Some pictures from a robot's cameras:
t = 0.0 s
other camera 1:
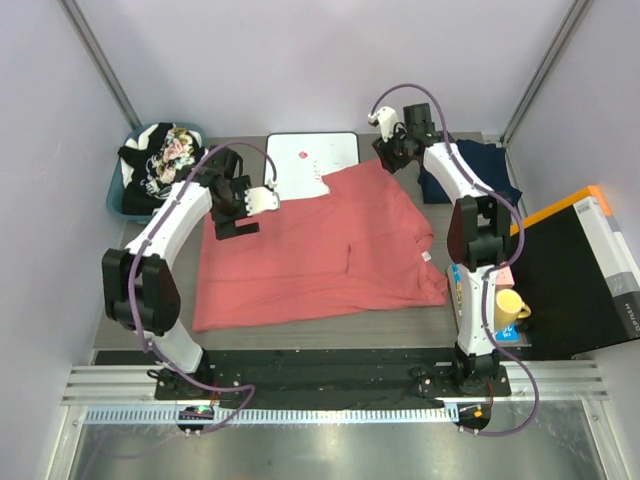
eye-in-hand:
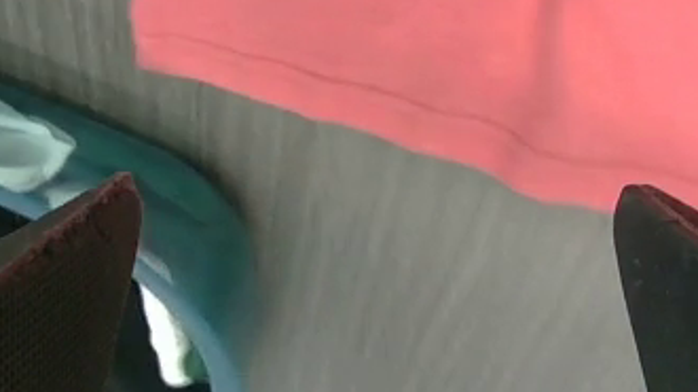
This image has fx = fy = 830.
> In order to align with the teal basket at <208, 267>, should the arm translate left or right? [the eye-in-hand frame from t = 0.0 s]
left
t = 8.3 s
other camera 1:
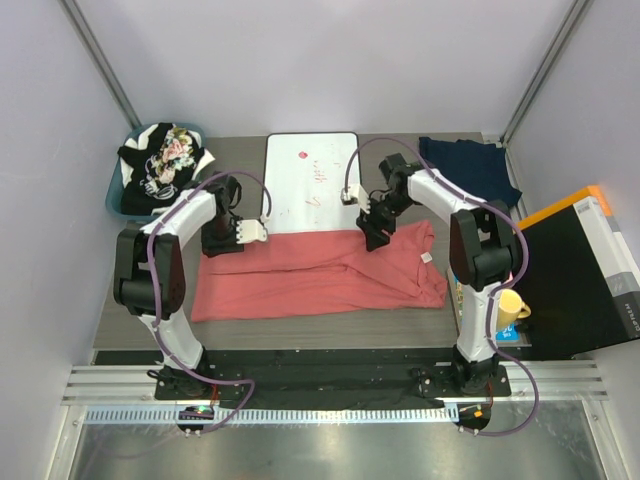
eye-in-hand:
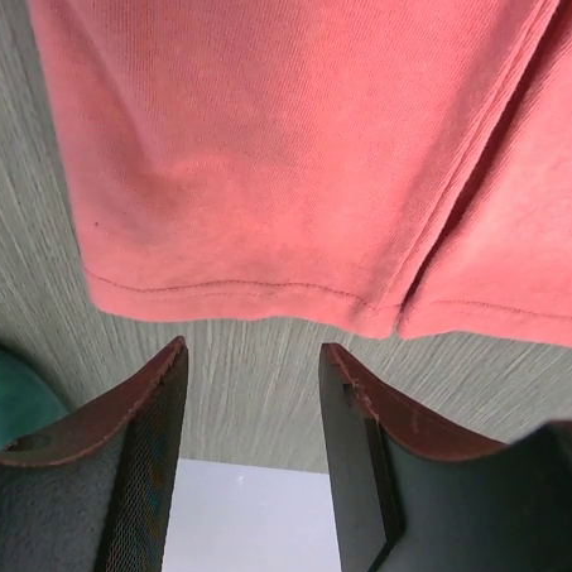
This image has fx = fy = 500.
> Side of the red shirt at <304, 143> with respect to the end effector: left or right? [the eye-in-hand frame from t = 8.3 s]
right
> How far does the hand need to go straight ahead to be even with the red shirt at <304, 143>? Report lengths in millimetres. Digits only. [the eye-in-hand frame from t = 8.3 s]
41
